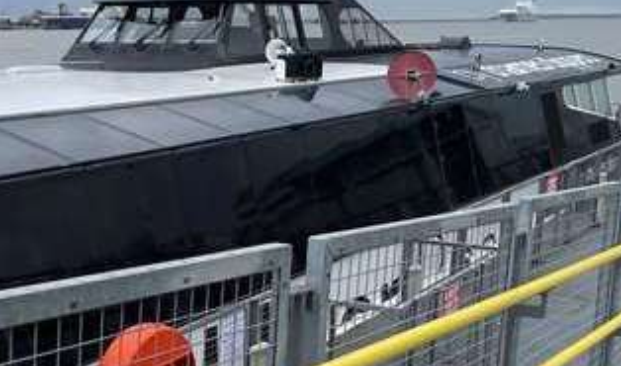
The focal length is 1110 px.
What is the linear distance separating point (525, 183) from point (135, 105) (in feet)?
19.7

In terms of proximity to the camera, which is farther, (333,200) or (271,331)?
(333,200)

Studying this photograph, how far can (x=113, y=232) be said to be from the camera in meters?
6.33

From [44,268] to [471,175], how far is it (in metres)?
6.09

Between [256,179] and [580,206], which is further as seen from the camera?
[256,179]

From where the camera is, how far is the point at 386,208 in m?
9.32

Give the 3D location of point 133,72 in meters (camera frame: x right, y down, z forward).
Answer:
(-1.62, -1.01, 10.15)

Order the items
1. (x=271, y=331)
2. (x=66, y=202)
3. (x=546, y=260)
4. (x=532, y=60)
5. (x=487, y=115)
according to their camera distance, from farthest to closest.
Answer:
(x=532, y=60) > (x=487, y=115) > (x=66, y=202) > (x=546, y=260) > (x=271, y=331)

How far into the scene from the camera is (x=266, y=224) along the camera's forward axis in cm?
768

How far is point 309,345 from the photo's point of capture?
8.81ft

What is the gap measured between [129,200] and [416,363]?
10.0ft

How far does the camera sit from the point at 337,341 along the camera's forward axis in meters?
3.31

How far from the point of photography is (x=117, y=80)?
30.9ft

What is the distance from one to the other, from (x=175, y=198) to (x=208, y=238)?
375 millimetres

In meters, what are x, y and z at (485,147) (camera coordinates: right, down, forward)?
(1.74, -0.35, 11.45)

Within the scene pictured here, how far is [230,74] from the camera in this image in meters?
9.95

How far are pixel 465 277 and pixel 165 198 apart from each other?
10.8 ft

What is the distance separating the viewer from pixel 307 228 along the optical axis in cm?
811

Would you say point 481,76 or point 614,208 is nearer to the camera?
point 614,208

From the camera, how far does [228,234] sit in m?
7.26

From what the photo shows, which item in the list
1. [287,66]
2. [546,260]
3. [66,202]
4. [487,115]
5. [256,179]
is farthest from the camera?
[487,115]

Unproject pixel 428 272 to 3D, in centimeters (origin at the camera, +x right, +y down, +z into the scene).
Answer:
(42, 32, 400)

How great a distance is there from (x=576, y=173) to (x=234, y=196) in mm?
7095
